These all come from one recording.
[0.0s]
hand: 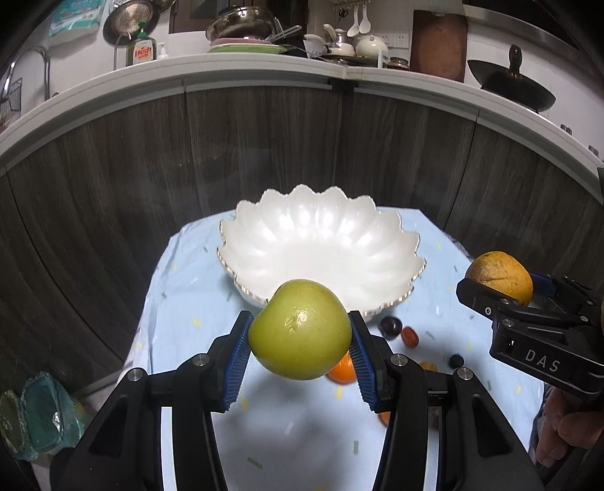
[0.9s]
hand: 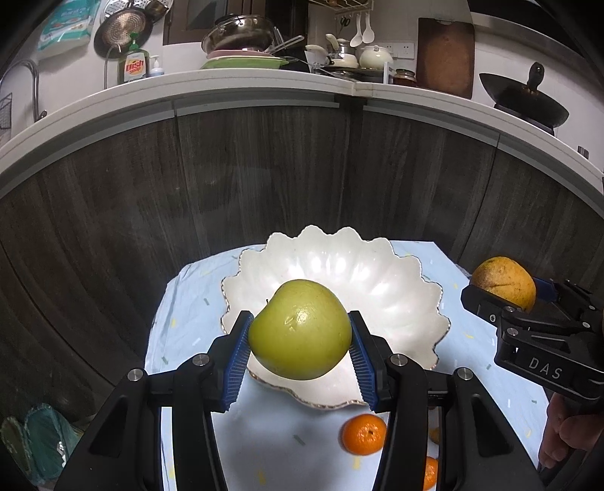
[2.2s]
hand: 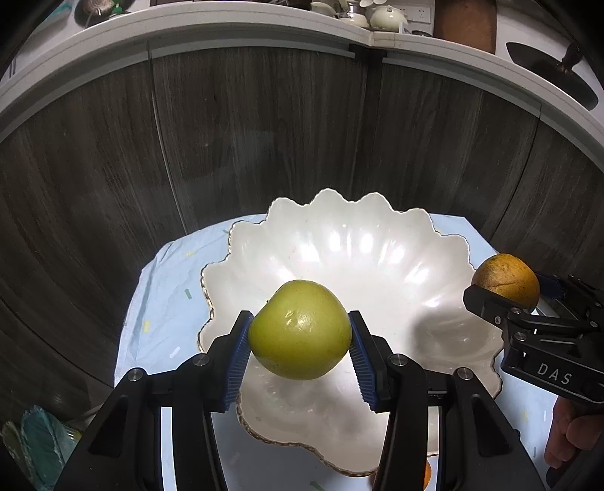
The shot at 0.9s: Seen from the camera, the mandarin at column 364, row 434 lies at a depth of 16.2 centimetres.
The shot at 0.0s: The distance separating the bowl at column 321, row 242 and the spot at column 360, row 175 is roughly 35.0 centimetres.
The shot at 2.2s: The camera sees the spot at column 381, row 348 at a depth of 7.7 centimetres.
